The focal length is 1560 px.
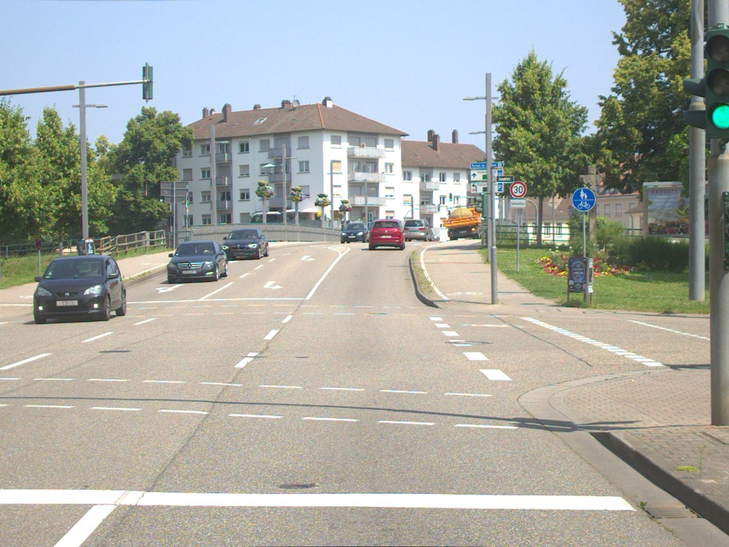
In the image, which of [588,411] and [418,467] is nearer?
[418,467]

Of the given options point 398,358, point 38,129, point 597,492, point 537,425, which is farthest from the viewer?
point 38,129

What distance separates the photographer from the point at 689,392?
16.7 m

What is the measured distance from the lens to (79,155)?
2766 inches

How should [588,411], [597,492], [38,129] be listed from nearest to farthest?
[597,492]
[588,411]
[38,129]

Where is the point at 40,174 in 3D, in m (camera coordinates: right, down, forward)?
(-12.89, -3.92, 62.05)

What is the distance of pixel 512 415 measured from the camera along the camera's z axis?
14.7m

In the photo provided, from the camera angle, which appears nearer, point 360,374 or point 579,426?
point 579,426

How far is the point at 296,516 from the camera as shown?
899cm

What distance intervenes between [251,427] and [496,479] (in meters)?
3.32

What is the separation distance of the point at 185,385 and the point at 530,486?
763 centimetres

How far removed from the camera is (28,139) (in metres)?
61.9

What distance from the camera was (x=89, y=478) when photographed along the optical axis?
1028 cm

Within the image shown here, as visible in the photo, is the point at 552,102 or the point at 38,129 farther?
the point at 552,102

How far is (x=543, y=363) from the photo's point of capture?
68.9 feet

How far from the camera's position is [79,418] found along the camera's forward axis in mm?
13851

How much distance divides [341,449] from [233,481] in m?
1.80

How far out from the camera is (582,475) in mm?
10802

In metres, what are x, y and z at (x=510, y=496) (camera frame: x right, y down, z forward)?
(0.91, 1.39, 9.80)

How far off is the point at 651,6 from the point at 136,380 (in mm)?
64540

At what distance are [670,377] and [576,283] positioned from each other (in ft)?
97.6

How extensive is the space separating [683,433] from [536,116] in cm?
6237

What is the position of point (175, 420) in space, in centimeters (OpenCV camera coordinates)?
(-165, 128, 1363)
